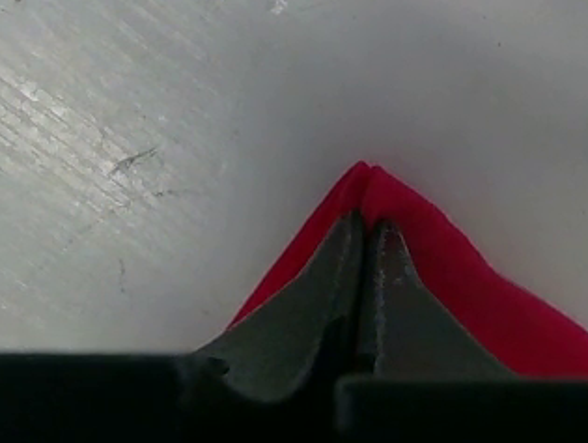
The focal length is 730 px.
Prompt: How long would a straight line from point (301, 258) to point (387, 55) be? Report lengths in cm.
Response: 4.7

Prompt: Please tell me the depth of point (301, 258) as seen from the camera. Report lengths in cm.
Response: 16.1

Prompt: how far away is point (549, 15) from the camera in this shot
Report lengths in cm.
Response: 14.8

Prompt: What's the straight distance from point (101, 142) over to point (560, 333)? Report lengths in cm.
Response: 10.9

